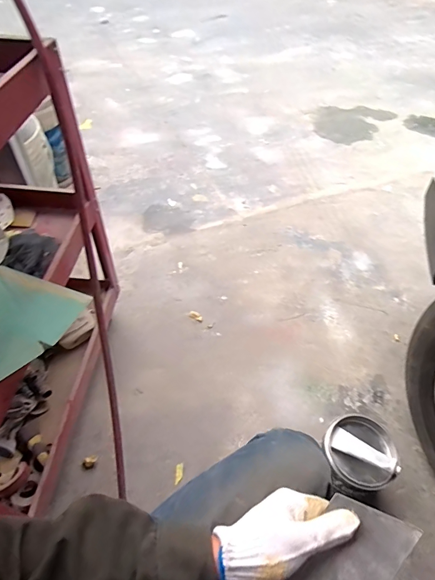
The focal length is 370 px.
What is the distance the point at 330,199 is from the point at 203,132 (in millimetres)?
726

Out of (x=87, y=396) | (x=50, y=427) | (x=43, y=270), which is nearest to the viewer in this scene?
(x=43, y=270)

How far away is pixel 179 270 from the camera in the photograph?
1.306 m

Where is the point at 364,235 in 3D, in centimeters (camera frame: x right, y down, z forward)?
(56.2, -20.8, 143.7)

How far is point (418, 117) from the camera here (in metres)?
1.976

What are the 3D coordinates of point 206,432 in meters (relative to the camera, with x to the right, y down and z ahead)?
(-0.027, 0.354, 0.915)

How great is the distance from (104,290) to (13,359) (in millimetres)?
508

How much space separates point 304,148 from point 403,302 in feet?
3.128

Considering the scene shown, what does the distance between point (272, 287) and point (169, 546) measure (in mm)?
992

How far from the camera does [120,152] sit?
5.725 feet

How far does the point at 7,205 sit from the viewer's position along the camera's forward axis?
0.813 m

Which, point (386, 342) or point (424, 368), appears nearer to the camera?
point (424, 368)

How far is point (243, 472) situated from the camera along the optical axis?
1.538 feet

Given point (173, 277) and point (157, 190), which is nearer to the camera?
point (173, 277)

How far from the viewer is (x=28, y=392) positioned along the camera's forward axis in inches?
32.54

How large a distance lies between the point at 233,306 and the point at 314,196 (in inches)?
26.80

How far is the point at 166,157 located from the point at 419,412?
55.57 inches

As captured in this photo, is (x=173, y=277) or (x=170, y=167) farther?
(x=170, y=167)

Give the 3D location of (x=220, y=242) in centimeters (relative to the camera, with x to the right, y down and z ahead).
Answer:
(0.9, -18.1, 141.2)

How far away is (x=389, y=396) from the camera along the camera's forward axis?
1.017 m

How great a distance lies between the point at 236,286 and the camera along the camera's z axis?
1270 mm

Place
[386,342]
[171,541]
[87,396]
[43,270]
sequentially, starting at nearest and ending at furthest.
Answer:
[171,541], [43,270], [87,396], [386,342]

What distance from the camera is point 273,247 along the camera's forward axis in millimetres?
1384
